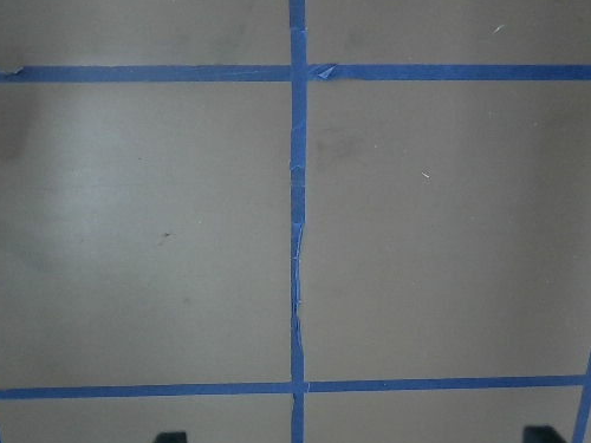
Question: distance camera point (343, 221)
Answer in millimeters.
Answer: Looks like 385 mm.

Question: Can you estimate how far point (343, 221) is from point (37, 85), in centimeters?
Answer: It's about 21.6 cm.

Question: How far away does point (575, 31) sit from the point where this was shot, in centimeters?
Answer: Maybe 35.0 cm.

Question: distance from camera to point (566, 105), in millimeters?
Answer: Depth: 364 mm.

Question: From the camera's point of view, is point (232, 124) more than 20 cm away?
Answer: Yes

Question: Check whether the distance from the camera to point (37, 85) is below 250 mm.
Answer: No

